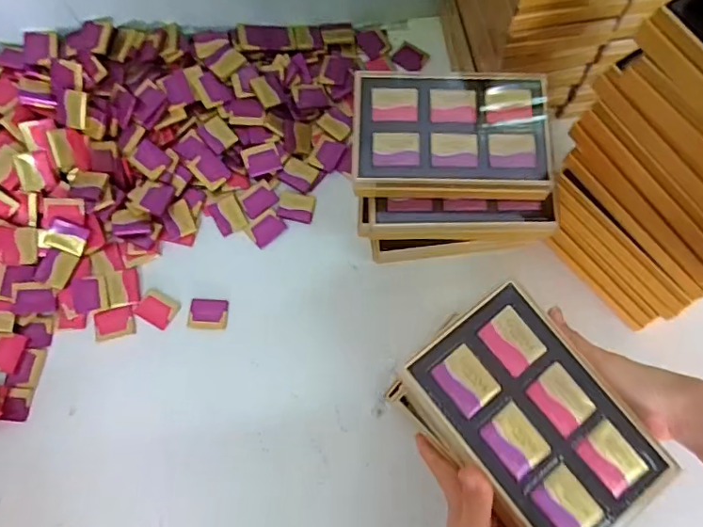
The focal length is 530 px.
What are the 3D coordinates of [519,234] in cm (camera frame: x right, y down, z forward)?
(15.3, -2.6, 47.3)

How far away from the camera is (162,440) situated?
21.98 inches

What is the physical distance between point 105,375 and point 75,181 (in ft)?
0.716

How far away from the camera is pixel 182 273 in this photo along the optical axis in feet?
1.975

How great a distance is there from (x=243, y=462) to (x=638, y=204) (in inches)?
17.61

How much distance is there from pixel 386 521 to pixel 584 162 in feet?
1.291

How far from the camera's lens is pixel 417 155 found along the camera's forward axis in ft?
1.448

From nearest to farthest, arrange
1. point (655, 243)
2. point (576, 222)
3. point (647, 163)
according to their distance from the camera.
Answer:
point (647, 163) → point (655, 243) → point (576, 222)

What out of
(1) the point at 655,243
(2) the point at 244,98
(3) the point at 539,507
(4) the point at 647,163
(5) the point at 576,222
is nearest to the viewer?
(3) the point at 539,507

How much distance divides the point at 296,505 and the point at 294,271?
24.3 centimetres

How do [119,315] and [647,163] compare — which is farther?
[119,315]

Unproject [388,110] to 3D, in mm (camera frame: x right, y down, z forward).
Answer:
(32, -132, 454)

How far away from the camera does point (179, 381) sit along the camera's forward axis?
572 mm

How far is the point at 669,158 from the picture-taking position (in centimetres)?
36.7

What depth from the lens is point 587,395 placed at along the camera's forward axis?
13.54 inches

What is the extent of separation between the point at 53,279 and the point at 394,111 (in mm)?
413

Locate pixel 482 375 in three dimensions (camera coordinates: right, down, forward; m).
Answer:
(0.087, 0.075, 0.347)

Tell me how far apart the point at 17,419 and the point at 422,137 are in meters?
0.498

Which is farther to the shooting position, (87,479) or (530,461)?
(87,479)

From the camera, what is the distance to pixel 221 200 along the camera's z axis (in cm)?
61.8

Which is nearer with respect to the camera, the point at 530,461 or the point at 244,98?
the point at 530,461

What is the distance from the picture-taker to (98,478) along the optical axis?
1.814ft

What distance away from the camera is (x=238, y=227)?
61.3 centimetres
